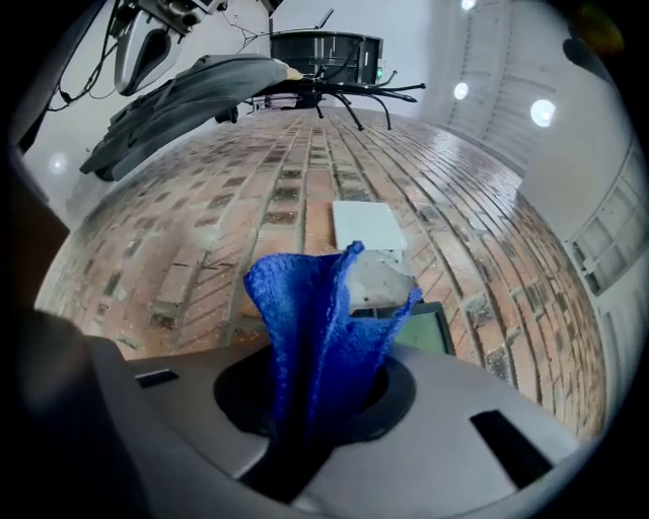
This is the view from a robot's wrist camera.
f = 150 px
point <220, 132> distance from lens:
85.8 cm
the panel at <427, 326> z distance from camera:
11.1 cm
point <376, 285>/point <205, 212> farther from lens:
point <205, 212>
estimated depth of point <419, 230>:
20.2 cm
depth to point <351, 190>:
26.2 cm
real distance the panel at <427, 326> to point <220, 132>:
153.2 cm
direct distance point <229, 123>–point <351, 190>:
201.1 cm
camera range gap point <229, 123> over point <369, 308>:
112.0 cm
